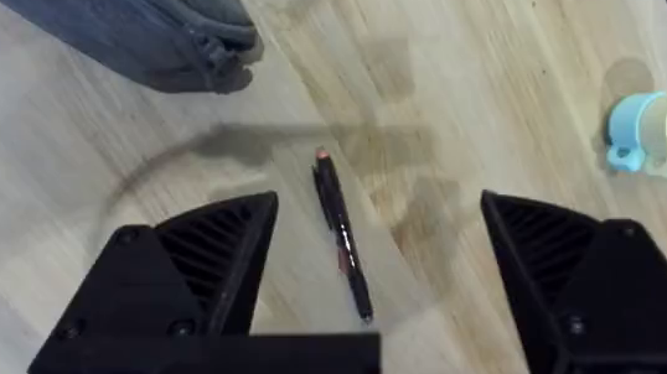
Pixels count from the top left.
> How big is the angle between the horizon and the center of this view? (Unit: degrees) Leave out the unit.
75
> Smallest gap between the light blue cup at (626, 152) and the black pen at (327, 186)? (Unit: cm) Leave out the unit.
22
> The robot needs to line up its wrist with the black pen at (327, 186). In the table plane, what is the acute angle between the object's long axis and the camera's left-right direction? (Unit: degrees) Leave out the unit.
74
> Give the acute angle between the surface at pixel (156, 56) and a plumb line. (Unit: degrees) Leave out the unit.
27
